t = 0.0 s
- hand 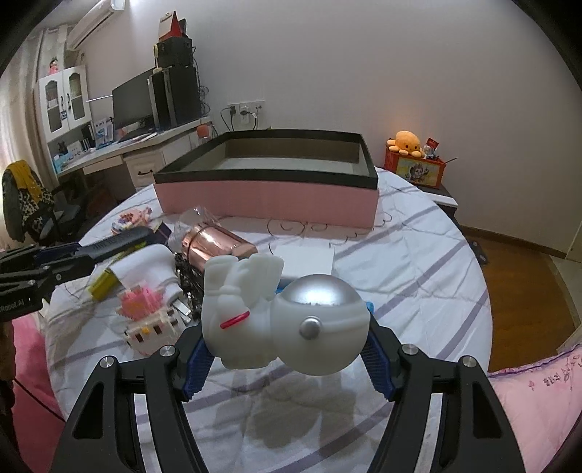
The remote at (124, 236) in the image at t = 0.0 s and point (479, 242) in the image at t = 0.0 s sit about 189.8 centimeters from each other.
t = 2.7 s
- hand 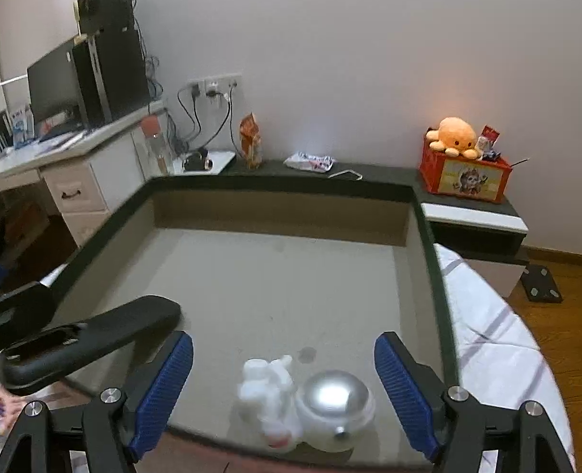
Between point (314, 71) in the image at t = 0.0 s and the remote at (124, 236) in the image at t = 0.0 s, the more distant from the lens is point (314, 71) in the image at t = 0.0 s.
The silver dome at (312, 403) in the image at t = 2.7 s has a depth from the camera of 11.9 centimeters.
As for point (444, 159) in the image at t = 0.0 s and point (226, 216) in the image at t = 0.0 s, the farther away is point (444, 159) in the image at t = 0.0 s.
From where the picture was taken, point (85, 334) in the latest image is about 13.5 centimeters away.
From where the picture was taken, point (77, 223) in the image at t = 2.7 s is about 91.9 centimeters away.
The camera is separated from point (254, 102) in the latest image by 109.3 centimeters.
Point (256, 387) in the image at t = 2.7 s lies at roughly 11.8 centimeters from the camera.
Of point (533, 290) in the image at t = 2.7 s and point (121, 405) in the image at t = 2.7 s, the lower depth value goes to point (121, 405) in the image at t = 2.7 s.
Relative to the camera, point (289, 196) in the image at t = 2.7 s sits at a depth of 27.9 centimeters.
